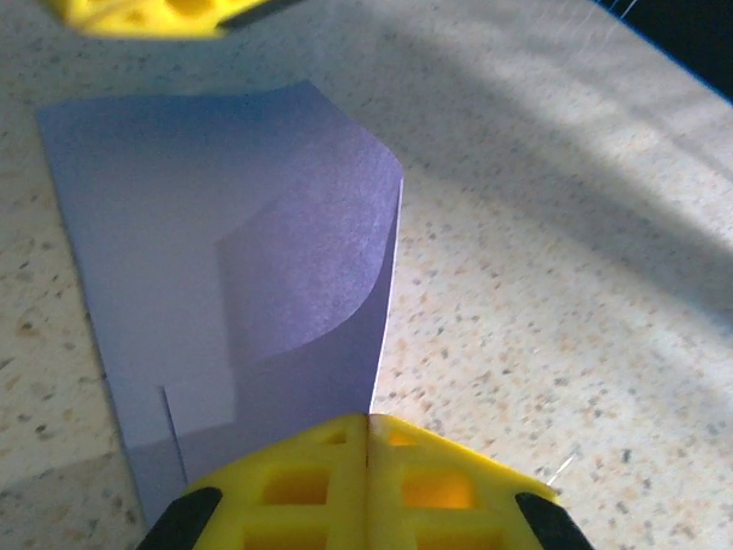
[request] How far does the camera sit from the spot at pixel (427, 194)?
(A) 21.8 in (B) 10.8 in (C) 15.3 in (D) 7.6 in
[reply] (D)
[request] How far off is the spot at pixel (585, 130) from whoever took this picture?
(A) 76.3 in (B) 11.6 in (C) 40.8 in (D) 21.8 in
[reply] (B)
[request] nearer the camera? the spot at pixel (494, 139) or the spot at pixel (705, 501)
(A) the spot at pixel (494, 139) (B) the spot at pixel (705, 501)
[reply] (B)
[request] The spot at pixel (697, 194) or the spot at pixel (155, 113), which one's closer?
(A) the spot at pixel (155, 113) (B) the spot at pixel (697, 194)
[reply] (A)
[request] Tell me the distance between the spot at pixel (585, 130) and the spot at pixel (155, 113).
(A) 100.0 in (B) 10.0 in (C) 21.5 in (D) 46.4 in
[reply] (B)
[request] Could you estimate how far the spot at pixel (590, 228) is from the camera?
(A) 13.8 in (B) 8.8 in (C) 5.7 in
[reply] (B)
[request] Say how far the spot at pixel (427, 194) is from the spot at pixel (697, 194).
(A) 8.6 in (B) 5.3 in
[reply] (A)
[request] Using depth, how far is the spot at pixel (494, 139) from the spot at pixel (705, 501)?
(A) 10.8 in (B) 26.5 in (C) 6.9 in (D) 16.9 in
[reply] (C)
